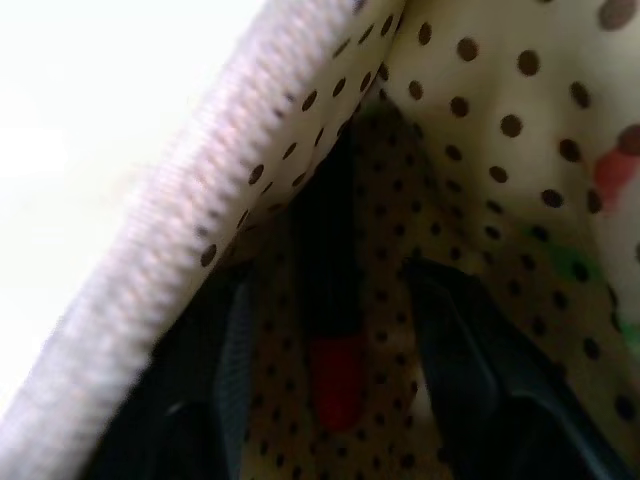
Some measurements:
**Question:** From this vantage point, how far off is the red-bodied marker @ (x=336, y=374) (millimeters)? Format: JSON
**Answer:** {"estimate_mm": 105}

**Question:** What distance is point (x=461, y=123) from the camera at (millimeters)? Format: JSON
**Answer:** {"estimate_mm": 74}

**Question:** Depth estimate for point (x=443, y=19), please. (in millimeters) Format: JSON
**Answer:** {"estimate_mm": 67}

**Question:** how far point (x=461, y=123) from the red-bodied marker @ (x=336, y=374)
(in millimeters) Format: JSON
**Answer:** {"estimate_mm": 69}

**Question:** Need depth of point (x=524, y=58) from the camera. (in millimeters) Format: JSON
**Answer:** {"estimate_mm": 63}

